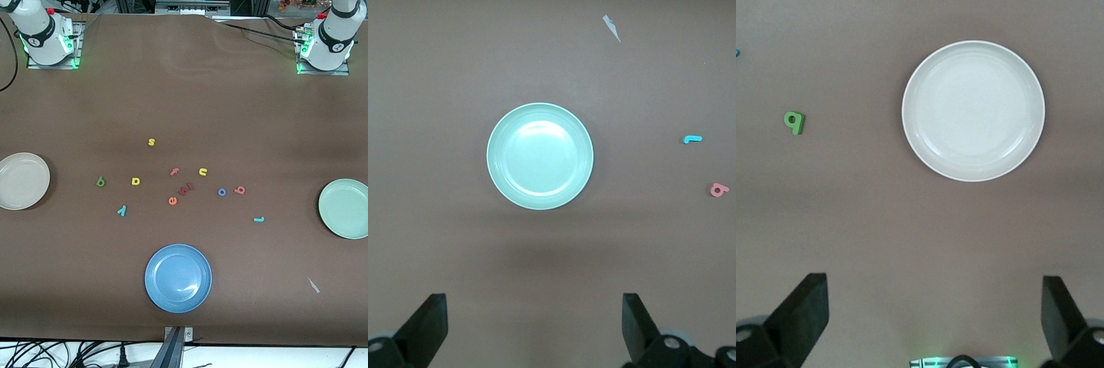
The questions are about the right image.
**Test: the beige plate at 973,110 width greater than 28 centimeters?**
no

